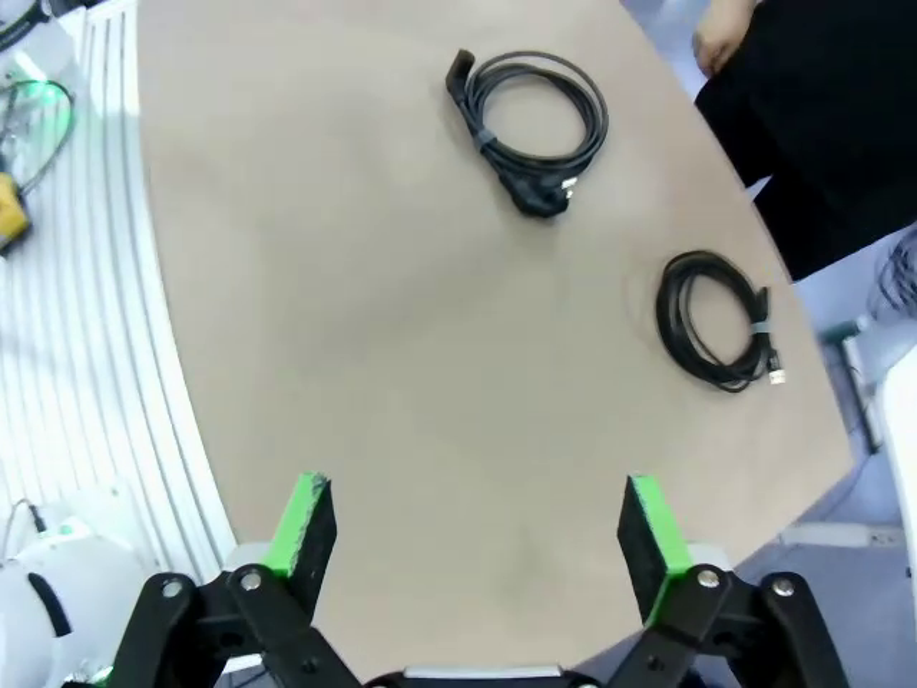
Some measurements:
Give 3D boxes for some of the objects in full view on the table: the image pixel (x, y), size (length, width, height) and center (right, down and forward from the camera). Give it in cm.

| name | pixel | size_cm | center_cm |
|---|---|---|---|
| black power cord | [538, 187] | [20.2, 16.3, 3.1] | [6.3, -22.6, 46.6] |
| black power cord | [678, 336] | [14.3, 13.7, 2.2] | [25.0, -2.3, 45.0] |

